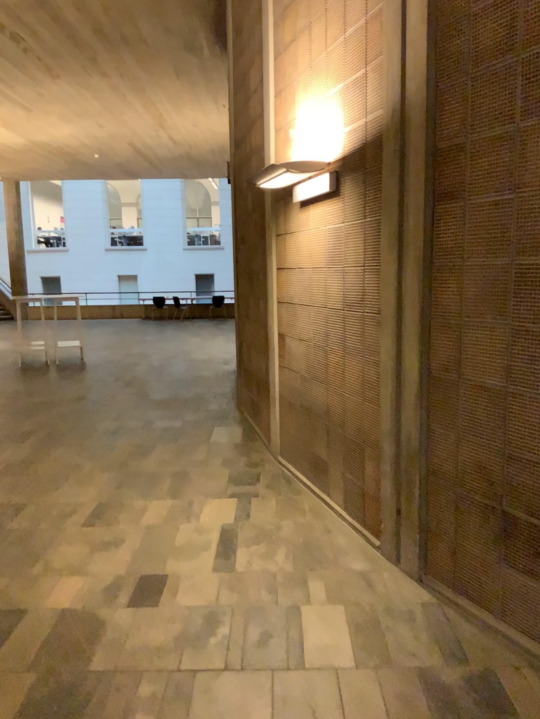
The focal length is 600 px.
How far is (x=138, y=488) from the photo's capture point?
4277 millimetres

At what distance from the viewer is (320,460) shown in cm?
405

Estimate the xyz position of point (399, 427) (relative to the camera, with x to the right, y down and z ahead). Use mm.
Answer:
(638, 347, 2979)

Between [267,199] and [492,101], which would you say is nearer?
[492,101]

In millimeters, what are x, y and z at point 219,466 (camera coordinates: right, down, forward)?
(-410, 863, 4738)

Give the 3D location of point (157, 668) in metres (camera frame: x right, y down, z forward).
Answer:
(-0.45, 1.23, 2.36)

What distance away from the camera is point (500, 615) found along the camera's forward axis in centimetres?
250

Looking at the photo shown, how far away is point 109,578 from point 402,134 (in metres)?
2.60

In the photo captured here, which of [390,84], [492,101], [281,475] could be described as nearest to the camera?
[492,101]

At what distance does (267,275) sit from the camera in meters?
4.89

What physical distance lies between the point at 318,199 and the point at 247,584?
2.31 metres

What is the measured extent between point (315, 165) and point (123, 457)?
2860 millimetres

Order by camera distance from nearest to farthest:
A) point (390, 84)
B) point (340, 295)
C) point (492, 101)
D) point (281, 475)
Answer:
point (492, 101)
point (390, 84)
point (340, 295)
point (281, 475)

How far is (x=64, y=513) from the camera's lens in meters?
3.87

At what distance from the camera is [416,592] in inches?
113

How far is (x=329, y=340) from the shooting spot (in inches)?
149

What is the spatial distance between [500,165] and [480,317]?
0.60 metres

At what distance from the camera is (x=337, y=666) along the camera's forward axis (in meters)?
2.36

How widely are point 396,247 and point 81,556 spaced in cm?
235

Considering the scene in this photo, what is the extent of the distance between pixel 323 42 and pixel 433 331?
1.95 metres

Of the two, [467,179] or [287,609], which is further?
[287,609]

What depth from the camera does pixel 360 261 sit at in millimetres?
3277

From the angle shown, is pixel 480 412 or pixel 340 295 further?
pixel 340 295
